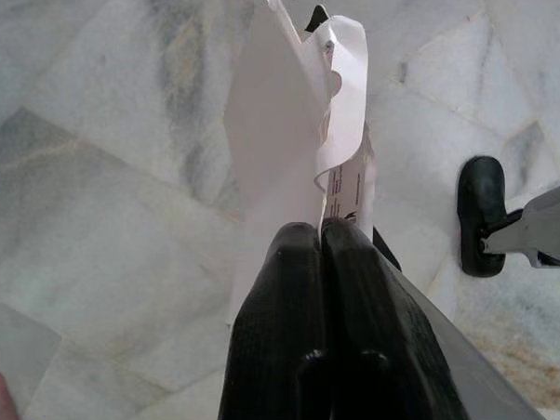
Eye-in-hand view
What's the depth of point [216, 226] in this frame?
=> 64.4 cm
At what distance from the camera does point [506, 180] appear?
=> 60.7 cm
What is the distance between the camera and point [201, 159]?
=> 63.4 cm
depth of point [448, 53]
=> 59.2 cm
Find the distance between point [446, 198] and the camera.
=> 61.2 cm
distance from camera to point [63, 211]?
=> 65.7 cm
